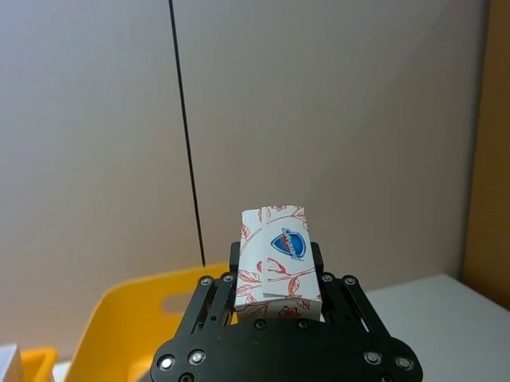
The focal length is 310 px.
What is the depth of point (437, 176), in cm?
50.5
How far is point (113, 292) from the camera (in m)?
0.37
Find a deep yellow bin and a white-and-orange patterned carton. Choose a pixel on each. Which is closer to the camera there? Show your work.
Deep yellow bin: pixel (137, 316), depth ~ 39.4 cm
White-and-orange patterned carton: pixel (276, 276), depth ~ 13.6 cm
Compare the depths: 13.6 < 39.4
Closer to the camera: white-and-orange patterned carton
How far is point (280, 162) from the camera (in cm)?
43.7
